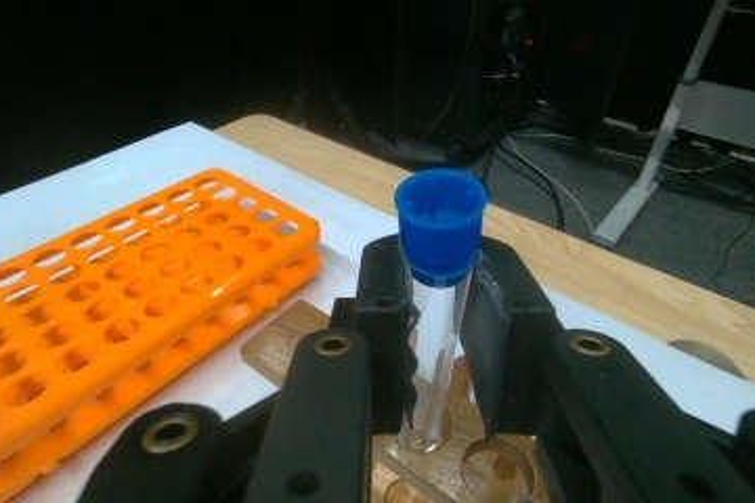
Input: To put the orange plastic rack at (82, 321) at the blue cap at (441, 198), which way in the frame must it move? Answer with up or down.
Output: Up
Input: Tell me: right or left, which way does the orange plastic rack at (82, 321) have to move to be centred across the width of the photo?
Output: Right
Input: Would a person carrying the orange plastic rack at (82, 321) over to the blue cap at (441, 198) have to move it toward the right or the left side of the photo?
Output: Right
Input: Thinking about the blue cap at (441, 198), would the orange plastic rack at (82, 321) need to go farther away from the camera or closer to the camera to end up in the same spot?
Output: Closer
